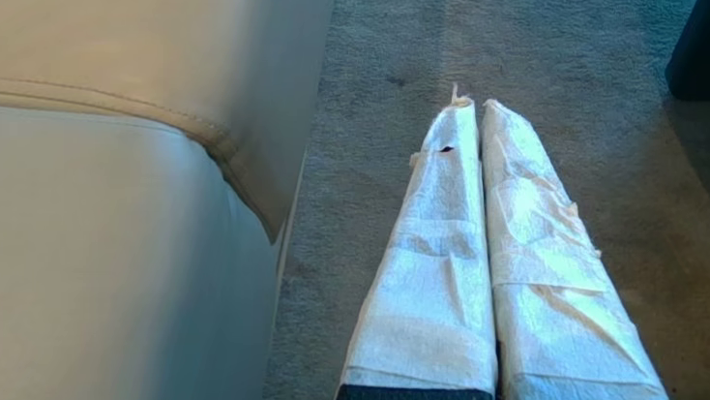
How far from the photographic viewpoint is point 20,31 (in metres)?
0.337

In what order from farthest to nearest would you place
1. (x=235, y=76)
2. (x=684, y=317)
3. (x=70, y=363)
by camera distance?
(x=684, y=317) → (x=235, y=76) → (x=70, y=363)

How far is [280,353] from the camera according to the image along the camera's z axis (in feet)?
2.237

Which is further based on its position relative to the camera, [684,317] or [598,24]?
[598,24]

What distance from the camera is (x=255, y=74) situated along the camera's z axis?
0.363 meters

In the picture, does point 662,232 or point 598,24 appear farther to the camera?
point 598,24

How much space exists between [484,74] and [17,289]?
622mm

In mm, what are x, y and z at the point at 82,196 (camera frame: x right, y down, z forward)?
(-125, -3, 304)

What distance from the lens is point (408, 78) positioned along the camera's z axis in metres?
0.791

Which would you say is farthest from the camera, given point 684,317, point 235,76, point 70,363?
point 684,317

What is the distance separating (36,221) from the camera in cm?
29.9

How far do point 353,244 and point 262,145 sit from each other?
1.103 feet

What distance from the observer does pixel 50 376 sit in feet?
0.898

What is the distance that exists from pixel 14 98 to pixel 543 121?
586mm

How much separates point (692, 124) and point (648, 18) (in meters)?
0.164

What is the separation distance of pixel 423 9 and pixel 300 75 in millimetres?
403

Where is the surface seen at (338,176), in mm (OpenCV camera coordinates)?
(-18, -29, 752)

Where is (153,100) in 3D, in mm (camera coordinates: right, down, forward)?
(-101, -51, 325)

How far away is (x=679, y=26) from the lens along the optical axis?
0.787 m

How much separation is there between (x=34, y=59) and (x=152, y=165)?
88 millimetres

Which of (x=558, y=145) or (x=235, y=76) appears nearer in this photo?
(x=235, y=76)

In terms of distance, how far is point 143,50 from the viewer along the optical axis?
1.085 feet

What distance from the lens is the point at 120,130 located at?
0.318 meters
